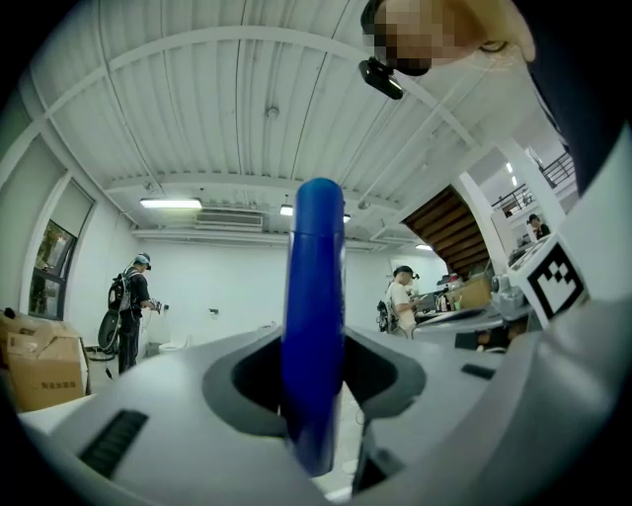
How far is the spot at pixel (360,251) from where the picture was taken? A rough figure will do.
400 cm
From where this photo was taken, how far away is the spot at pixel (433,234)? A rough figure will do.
284 cm
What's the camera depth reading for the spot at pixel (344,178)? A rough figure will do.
205 cm
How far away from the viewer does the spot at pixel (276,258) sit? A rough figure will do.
325 cm
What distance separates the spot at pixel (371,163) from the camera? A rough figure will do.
180 cm
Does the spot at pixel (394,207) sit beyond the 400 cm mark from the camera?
no
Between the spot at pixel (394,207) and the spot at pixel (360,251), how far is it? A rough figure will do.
170 cm
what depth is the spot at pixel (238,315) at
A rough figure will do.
259 cm
